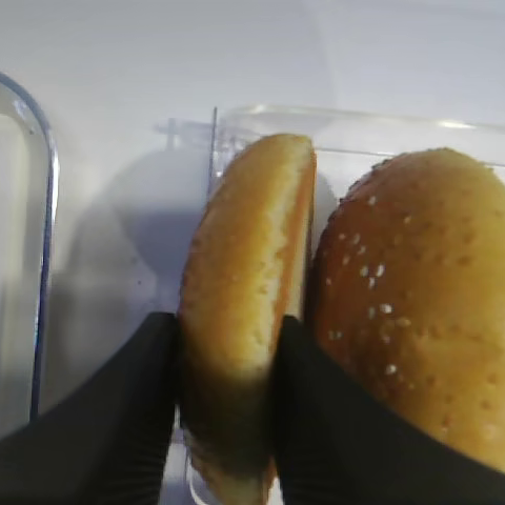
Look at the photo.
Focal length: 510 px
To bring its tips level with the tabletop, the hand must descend 7.1 centimetres.
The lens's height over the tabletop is 19.1 centimetres.
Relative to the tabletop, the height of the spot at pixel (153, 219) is 0.0 centimetres.
